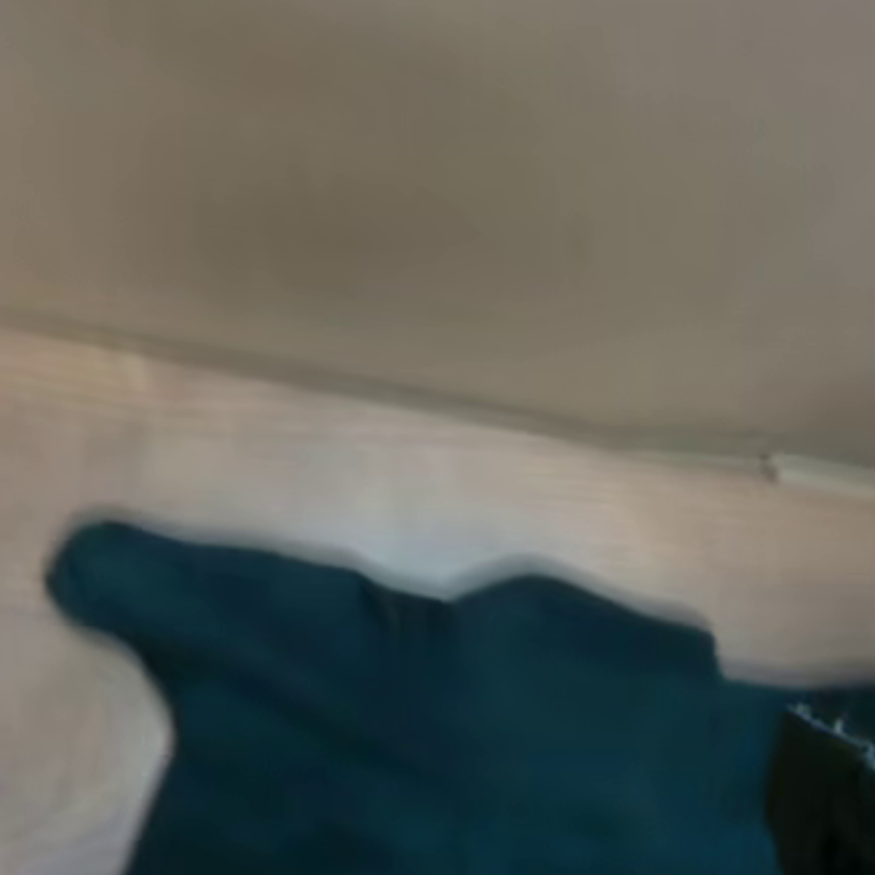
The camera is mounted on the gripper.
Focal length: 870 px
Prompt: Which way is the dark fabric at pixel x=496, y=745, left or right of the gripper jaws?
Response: Right

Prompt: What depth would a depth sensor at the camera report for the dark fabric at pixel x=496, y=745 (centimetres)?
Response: 46.7 cm

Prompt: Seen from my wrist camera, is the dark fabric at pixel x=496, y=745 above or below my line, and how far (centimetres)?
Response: Down 28.8 cm

